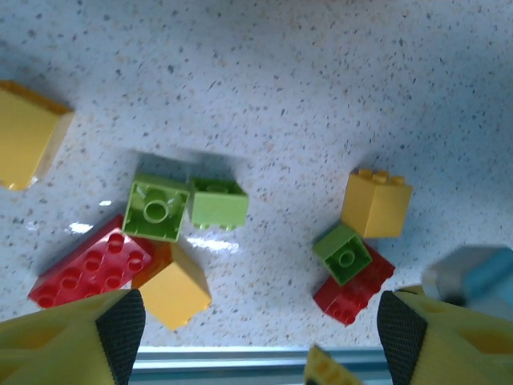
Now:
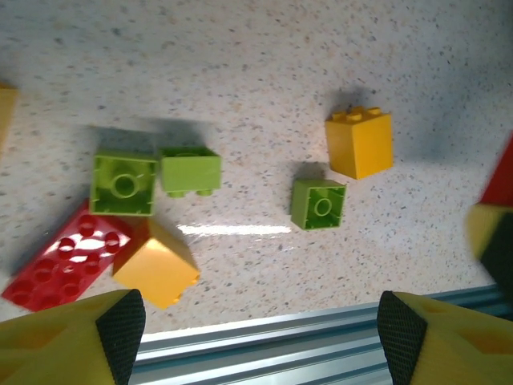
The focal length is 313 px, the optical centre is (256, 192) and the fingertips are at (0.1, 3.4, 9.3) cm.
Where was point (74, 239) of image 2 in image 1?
[102, 253]
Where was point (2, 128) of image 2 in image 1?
[55, 144]
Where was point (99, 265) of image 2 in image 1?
[121, 280]
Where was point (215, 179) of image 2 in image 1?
[240, 217]
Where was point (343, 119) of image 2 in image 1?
[368, 176]
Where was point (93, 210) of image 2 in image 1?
[123, 229]
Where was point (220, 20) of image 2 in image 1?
[266, 67]
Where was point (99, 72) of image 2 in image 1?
[149, 103]
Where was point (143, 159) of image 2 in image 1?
[177, 188]
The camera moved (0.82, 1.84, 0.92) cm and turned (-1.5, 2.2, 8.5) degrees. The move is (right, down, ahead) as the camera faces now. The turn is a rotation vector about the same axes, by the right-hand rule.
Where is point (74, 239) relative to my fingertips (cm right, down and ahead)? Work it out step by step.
In image 1: (102, 253)
Lens distortion: small
Corrected for the turn = (102, 253) rotated by (1.5, -2.2, -8.5) degrees = (98, 269)
Parallax in y = 269 - 239 = 30 px
Pixels from centre = 269 - 192 = 77 px
Depth = (focal length * move down - pixels from centre * move ahead) / parallax = (313 * 1.84 - 77 * 0.92) / 30 = (575.92 - 70.84) / 30 = 505.08 / 30 = 16.8 cm
Right of the camera ~ -9.9 cm
Down from the camera ~ 2.6 cm
From the fingertips = (right, down, depth) - fingertips = (-9.9, 2.6, 16.8) - (0.1, 3.4, 9.3) = (-10.0, -0.8, 7.5) cm
Between the fingers? no
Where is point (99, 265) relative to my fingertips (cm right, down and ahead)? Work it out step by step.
In image 1: (121, 280)
Lens distortion: small
Corrected for the turn = (121, 280) rotated by (1.5, -2.2, -8.5) degrees = (122, 293)
Parallax in y = 293 - 265 = 28 px
Pixels from centre = 293 - 192 = 101 px
Depth = (focal length * move down - pixels from centre * move ahead) / parallax = (313 * 1.84 - 101 * 0.92) / 28 = (575.92 - 92.92) / 28 = 483 / 28 = 17.2 cm
Right of the camera = (x - centre x) * depth / focal length = (99 - 256) * 17.2 / 313 = -8.6 cm
Down from the camera = (y - centre y) * depth / focal length = (265 - 192) * 17.2 / 313 = 4.0 cm
From the fingertips = (right, down, depth) - fingertips = (-8.6, 4.0, 17.2) - (0.1, 3.4, 9.3) = (-8.7, 0.6, 7.9) cm
Between the fingers? no
